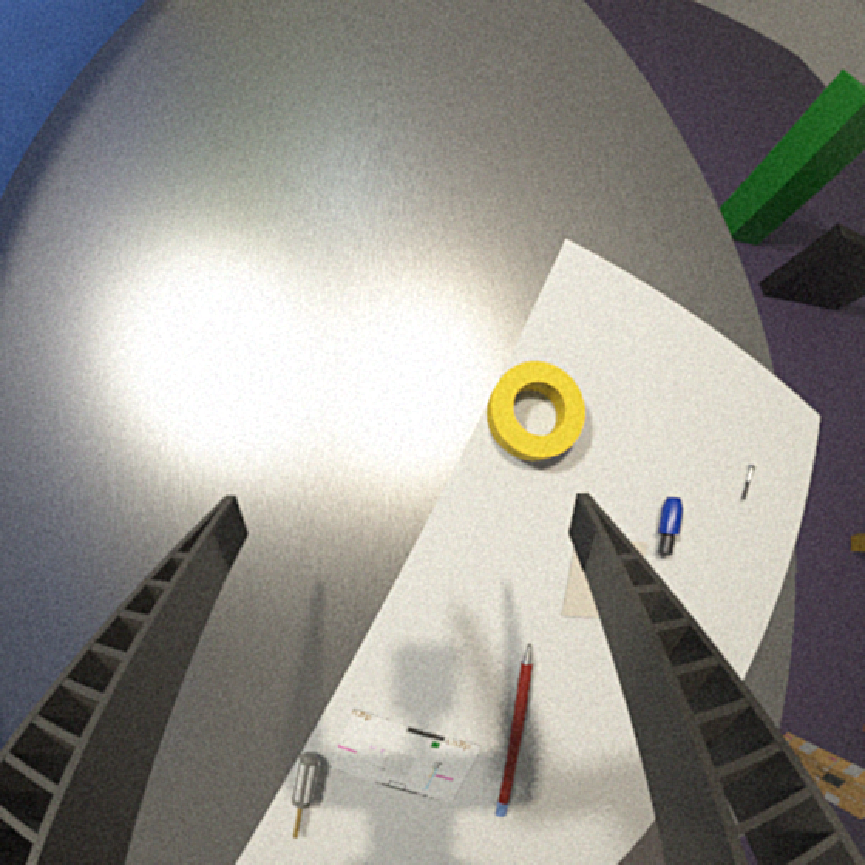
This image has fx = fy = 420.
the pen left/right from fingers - right 6cm
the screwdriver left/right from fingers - left 7cm
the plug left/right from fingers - right 16cm
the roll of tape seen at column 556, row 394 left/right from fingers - right 8cm
